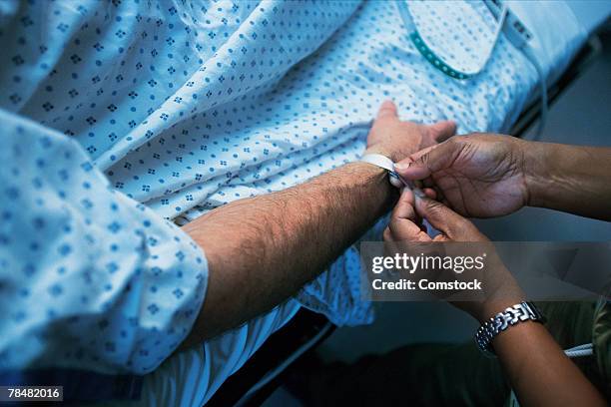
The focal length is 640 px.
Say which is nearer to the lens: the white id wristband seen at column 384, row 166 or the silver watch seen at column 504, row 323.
The silver watch.

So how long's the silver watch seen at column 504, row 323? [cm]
Roughly 6 cm.

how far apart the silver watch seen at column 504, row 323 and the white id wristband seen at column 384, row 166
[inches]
Roughly 8 in.

